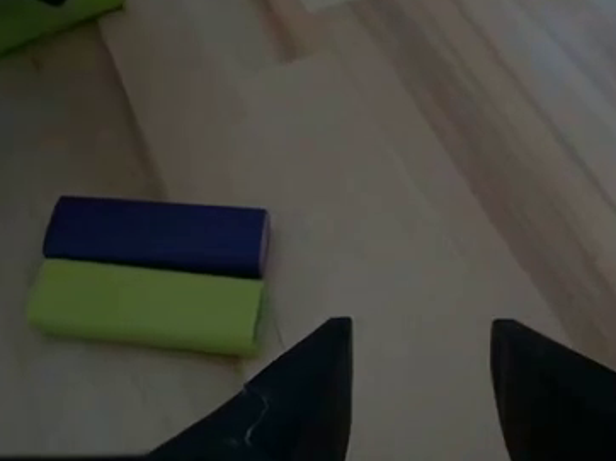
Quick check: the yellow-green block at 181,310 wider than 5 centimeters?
No.

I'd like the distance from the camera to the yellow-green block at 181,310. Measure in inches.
Somewhere near 7.1 inches.

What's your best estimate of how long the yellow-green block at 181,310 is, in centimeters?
About 7.6 centimeters.

